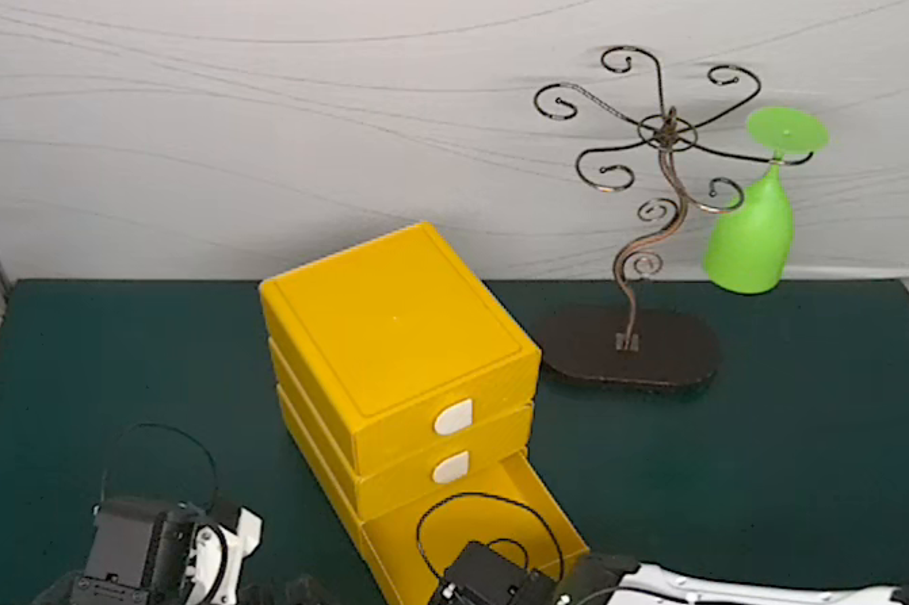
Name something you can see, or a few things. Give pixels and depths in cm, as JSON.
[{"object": "green plastic wine glass", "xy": [747, 247], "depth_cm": 97.6}, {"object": "bronze scrollwork cup stand", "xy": [619, 347], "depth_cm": 115.8}]
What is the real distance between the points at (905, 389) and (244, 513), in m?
0.791
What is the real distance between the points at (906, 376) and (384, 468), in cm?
66.5
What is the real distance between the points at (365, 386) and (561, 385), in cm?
35.9
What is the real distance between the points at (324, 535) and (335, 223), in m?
0.376
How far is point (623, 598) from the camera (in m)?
0.624
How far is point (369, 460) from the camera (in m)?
0.861
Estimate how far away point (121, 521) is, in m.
0.632
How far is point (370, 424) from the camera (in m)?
0.830
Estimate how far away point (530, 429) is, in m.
0.970
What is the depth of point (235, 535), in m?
0.765
